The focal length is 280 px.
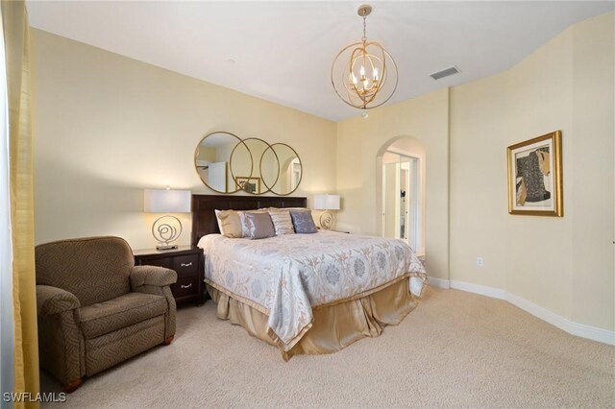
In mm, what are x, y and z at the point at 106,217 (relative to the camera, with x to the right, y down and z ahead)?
(-2236, 144, 3078)

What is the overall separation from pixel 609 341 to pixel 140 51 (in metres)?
5.40

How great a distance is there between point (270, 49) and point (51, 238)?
9.73 ft

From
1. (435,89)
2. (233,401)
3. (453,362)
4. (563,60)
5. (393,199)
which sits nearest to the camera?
(233,401)

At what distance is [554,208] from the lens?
2.81 meters

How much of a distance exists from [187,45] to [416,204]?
18.3ft

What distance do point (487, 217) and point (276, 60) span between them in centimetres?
338

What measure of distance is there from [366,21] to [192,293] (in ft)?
11.0

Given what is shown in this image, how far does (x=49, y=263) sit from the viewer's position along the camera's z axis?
2.08 metres

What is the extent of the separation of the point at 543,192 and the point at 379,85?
2224 mm

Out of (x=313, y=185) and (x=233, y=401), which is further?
(x=313, y=185)

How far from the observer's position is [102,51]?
121 inches

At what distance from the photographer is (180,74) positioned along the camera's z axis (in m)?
3.63

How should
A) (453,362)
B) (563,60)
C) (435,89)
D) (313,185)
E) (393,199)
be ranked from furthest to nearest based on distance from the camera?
(393,199), (313,185), (435,89), (563,60), (453,362)

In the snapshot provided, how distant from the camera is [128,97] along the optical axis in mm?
3234

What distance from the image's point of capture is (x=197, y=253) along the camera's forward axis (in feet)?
10.5

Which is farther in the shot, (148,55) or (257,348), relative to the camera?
(148,55)

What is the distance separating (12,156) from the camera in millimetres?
1389

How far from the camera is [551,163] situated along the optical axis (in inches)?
113

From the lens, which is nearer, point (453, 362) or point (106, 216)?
point (453, 362)

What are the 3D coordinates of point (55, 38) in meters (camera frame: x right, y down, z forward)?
(-2.55, -1.68, 2.80)

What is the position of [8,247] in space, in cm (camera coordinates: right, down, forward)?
(-145, 21, 134)

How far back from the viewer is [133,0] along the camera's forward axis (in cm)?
233
